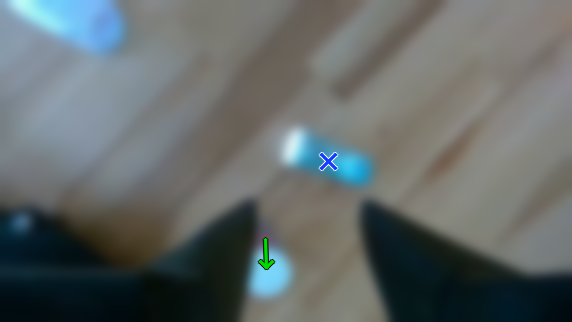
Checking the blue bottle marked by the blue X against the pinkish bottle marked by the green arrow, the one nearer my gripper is the pinkish bottle.
